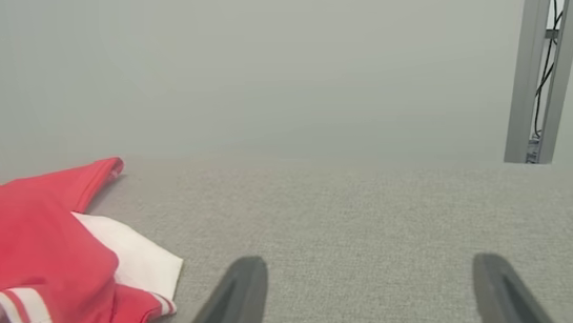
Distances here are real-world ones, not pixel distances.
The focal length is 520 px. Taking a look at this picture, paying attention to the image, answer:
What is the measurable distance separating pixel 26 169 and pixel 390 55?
2.208 ft

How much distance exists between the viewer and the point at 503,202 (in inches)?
14.33

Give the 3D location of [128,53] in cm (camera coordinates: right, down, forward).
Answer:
(-23.1, -15.8, 83.3)

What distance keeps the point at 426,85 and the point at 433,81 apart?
0.012 meters

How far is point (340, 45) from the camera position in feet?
2.397

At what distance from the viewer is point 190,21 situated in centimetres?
78.1

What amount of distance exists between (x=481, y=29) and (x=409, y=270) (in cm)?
47.5

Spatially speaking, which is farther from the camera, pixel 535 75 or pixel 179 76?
pixel 179 76

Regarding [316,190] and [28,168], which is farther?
[28,168]

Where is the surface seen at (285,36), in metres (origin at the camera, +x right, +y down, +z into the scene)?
(-0.001, -0.172, 0.749)

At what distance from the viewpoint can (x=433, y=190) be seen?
393mm

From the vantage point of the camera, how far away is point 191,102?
2.754ft

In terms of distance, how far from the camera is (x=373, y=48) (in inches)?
28.31

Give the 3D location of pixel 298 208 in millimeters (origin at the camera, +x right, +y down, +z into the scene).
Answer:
(8, 35, 385)

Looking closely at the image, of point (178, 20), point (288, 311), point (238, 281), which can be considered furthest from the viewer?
point (178, 20)

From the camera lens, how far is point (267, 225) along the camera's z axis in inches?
14.44

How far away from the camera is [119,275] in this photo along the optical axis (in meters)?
0.309

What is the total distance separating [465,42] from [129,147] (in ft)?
1.811

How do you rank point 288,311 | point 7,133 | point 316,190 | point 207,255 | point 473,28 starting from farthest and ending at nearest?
point 7,133
point 473,28
point 316,190
point 207,255
point 288,311

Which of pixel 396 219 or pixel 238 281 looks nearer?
pixel 238 281

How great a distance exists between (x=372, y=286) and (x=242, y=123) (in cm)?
56.9

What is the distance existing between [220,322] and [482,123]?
693 mm

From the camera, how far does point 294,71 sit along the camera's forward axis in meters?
0.767
